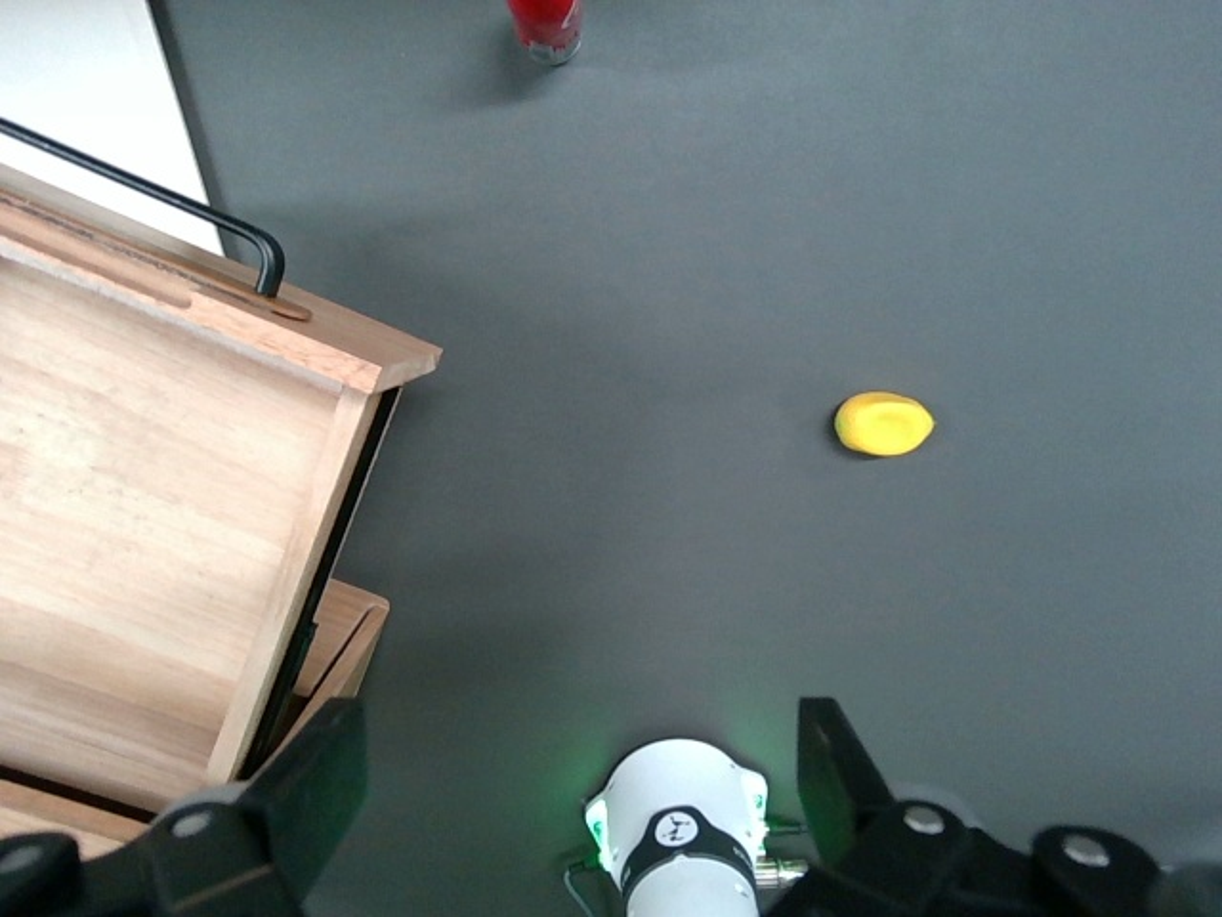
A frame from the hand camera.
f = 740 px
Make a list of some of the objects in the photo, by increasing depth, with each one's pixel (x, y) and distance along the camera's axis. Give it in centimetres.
1. wooden drawer cabinet: [186, 451], 44.5 cm
2. yellow lemon: [879, 423], 63.8 cm

